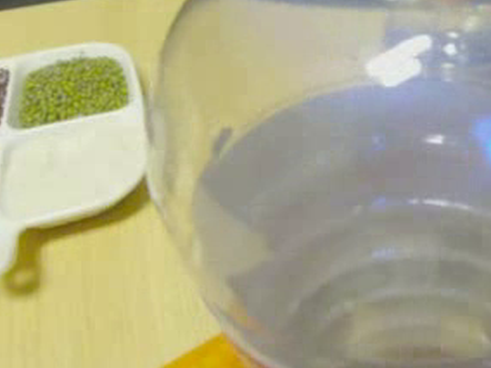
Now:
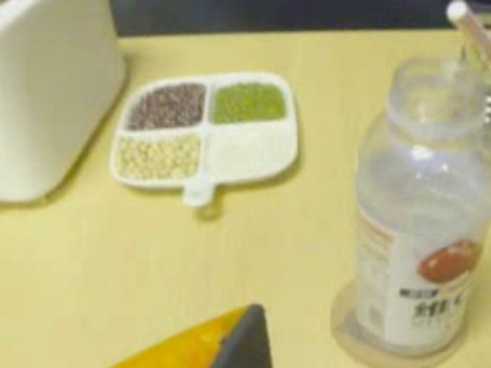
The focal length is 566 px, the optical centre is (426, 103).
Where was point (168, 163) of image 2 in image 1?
out of view
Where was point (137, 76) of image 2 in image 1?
out of view
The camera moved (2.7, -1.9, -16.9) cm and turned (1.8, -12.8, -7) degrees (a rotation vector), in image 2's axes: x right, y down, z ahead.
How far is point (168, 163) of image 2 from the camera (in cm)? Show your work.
Same point in image 1: out of view, so can't triangulate
Depth ≈ 38.3 cm
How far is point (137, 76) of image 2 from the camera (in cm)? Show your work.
Same point in image 1: out of view, so can't triangulate
Depth ≈ 50.9 cm
